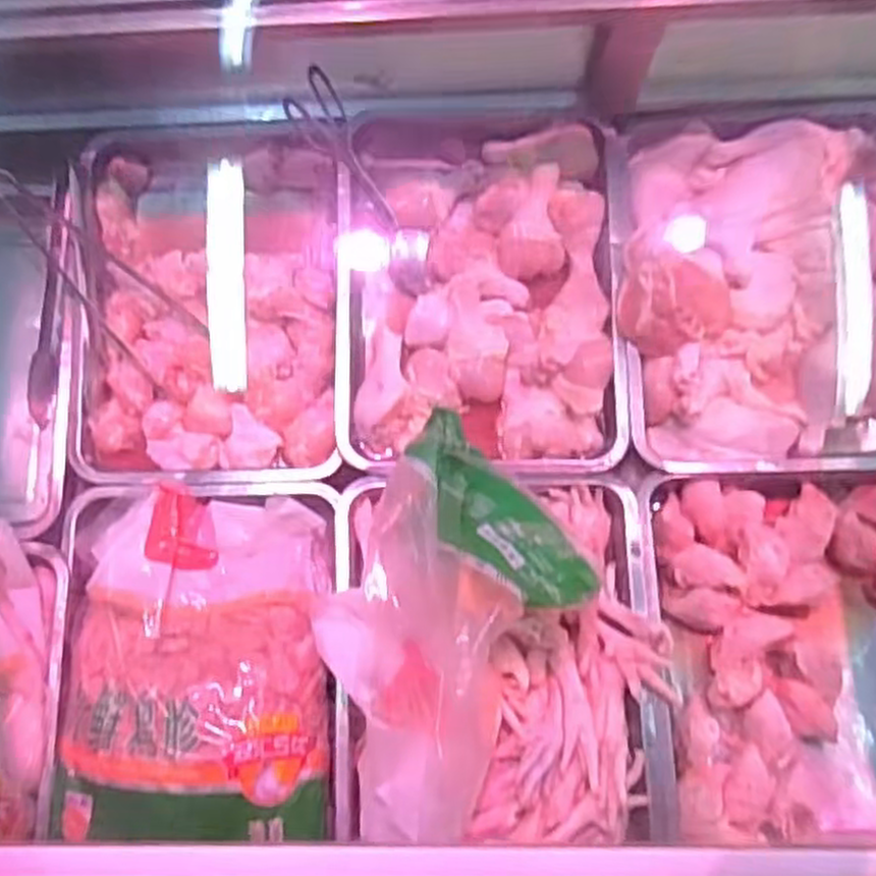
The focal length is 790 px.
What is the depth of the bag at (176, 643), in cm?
74.9
